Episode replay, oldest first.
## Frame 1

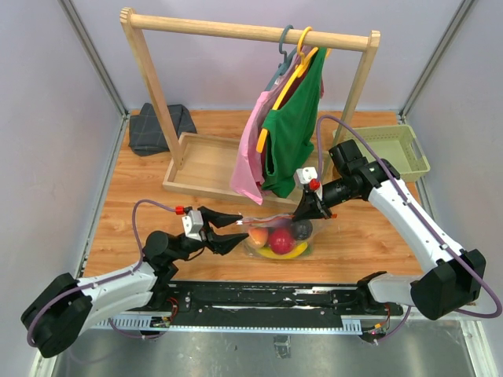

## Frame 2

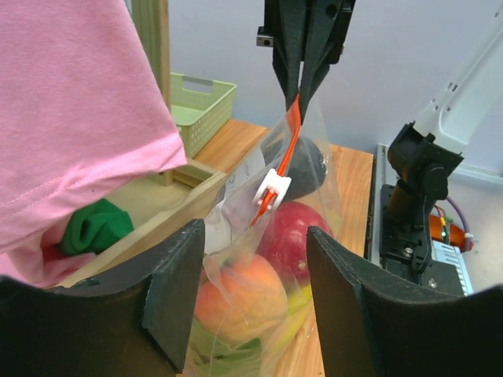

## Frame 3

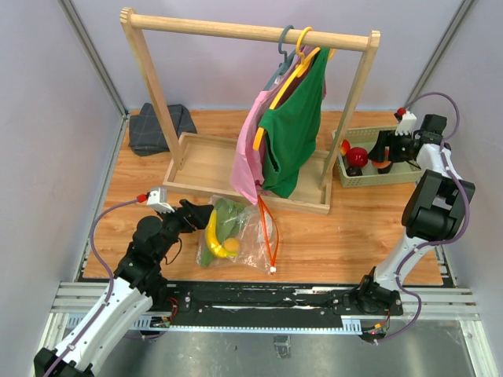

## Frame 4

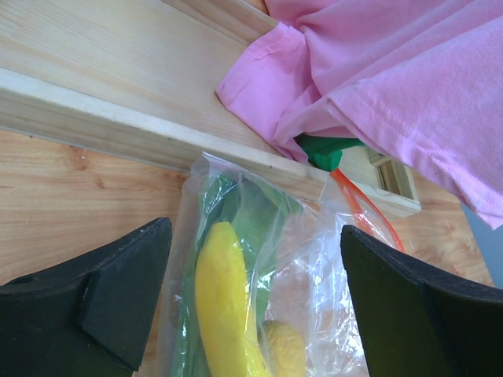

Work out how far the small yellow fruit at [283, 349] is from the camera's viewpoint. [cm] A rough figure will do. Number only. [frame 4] 23
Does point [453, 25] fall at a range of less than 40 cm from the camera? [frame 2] No.
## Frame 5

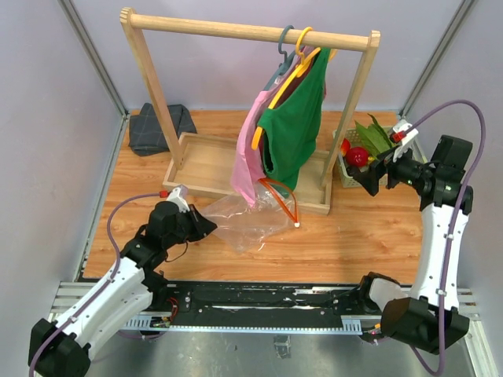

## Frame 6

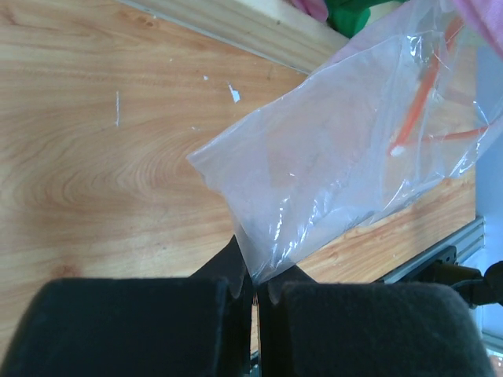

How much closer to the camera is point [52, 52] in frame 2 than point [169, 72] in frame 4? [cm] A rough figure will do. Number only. 20
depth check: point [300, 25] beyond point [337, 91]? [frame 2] No.
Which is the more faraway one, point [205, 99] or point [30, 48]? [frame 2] point [205, 99]
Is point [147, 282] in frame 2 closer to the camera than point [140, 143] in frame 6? Yes.
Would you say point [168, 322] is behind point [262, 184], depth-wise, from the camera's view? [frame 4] No.
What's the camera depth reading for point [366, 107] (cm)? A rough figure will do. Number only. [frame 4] 20
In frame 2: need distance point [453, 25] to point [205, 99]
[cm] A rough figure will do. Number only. 56
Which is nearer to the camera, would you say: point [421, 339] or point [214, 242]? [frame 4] point [421, 339]
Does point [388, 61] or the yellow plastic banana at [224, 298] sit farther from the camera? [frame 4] point [388, 61]
